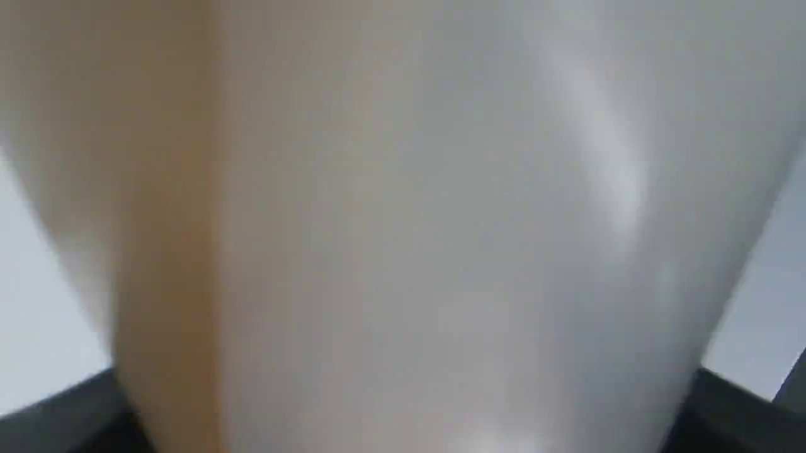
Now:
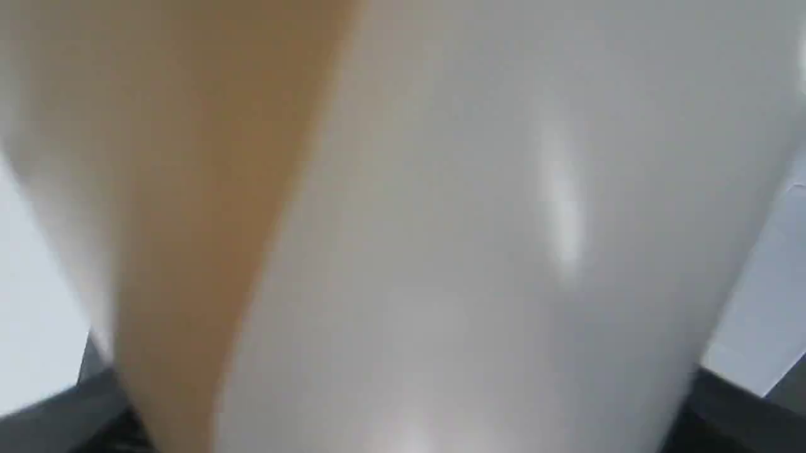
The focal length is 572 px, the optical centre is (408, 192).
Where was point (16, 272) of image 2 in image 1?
[45, 324]
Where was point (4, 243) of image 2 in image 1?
[25, 298]
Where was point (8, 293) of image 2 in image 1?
[42, 345]
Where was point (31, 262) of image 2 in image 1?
[58, 312]
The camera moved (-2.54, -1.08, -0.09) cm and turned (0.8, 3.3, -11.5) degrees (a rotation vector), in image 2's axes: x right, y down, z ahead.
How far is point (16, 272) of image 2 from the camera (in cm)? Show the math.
Match in image 1: (45, 324)
Lens distortion: small
Corrected for the turn = (45, 324) rotated by (-0.8, -3.3, 11.5) degrees = (-25, 256)
Parallax in x = -25 − 16 = -41 px
Pixels from centre = -25 − 408 = -433 px
Depth = (focal length × move right − pixels from centre × move ahead) ÷ parallax = (572 × (-2.54) − (-433) × (-0.09)) ÷ (-41) = (-1452.88 − 38.97) ÷ (-41) = -1491.85 ÷ (-41) = 36.4 cm
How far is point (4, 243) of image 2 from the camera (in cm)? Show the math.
Match in image 1: (25, 298)
Lens distortion: small
Corrected for the turn = (25, 298) rotated by (-0.8, -3.3, 11.5) degrees = (-40, 225)
Parallax in x = -40 − 4 = -44 px
Pixels from centre = -40 − 408 = -448 px
Depth = (focal length × move right − pixels from centre × move ahead) ÷ parallax = (572 × (-2.54) − (-448) × (-0.09)) ÷ (-44) = (-1452.88 − 40.32) ÷ (-44) = -1493.2 ÷ (-44) = 33.9 cm
